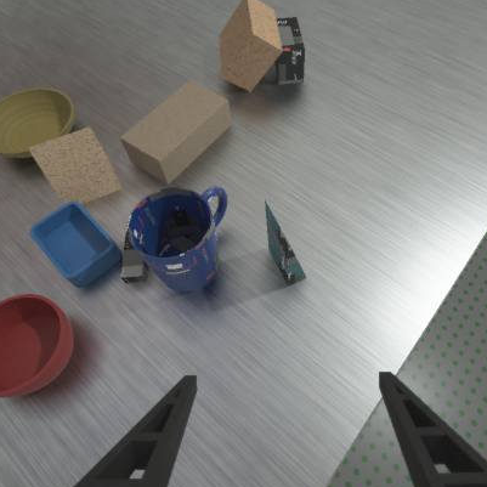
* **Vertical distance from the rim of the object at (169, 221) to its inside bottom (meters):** 0.08
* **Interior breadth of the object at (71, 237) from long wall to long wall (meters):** 0.05
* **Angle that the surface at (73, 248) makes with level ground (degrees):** 0
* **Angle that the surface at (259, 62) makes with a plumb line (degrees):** 0
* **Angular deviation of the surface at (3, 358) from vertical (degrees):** 90
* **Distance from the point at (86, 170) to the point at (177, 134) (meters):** 0.11
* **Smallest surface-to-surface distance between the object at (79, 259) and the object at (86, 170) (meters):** 0.01
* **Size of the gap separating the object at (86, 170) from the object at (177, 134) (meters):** 0.02
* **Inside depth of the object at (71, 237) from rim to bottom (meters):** 0.02
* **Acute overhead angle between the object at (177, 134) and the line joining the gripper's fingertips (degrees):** 54
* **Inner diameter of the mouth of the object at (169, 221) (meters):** 0.07
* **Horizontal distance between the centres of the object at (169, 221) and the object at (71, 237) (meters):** 0.12
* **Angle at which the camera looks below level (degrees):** 61
